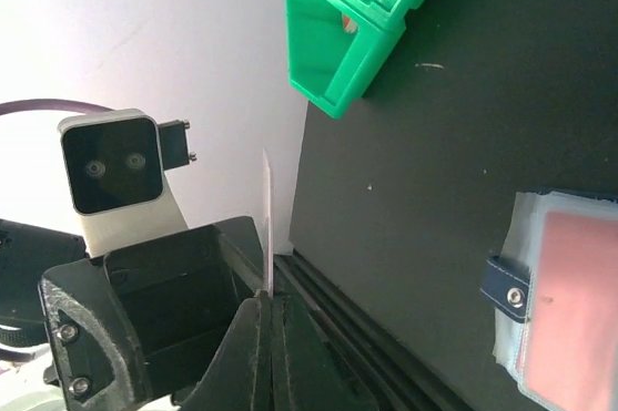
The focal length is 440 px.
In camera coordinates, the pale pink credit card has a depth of 186 mm.
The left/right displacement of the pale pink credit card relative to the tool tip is 132 mm right.
